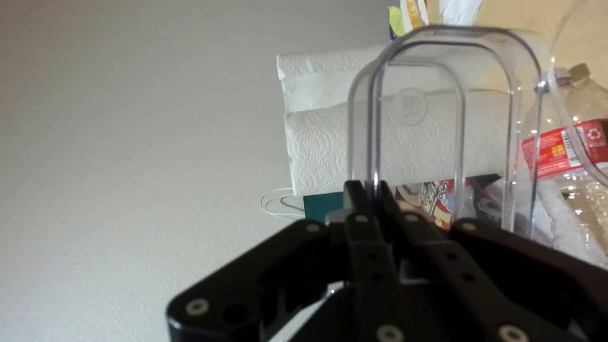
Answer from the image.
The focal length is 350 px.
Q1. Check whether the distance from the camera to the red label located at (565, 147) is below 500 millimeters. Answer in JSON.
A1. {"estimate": true}

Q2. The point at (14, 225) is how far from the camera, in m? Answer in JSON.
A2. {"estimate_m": 0.865}

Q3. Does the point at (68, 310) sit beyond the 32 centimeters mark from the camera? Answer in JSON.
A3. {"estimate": true}

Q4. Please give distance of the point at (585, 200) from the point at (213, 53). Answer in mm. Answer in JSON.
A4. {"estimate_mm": 939}

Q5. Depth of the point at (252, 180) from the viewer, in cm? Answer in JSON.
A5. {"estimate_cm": 88.9}

